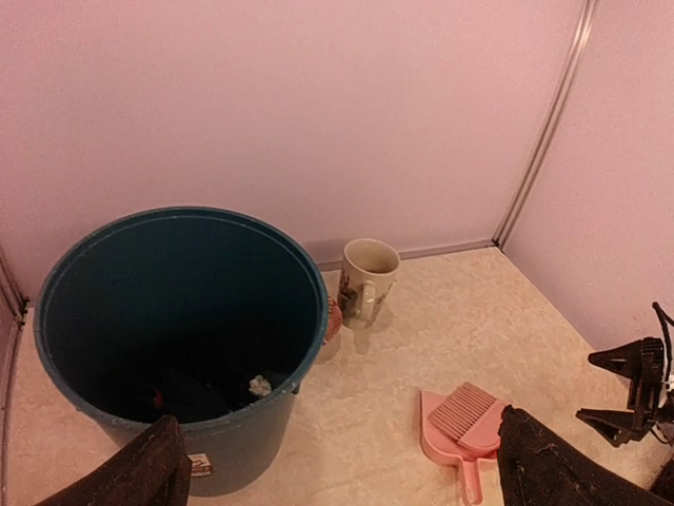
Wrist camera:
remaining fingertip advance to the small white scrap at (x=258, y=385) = 28.1 centimeters
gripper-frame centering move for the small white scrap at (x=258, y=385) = Left: 10.5 centimeters, down: 27.5 centimeters
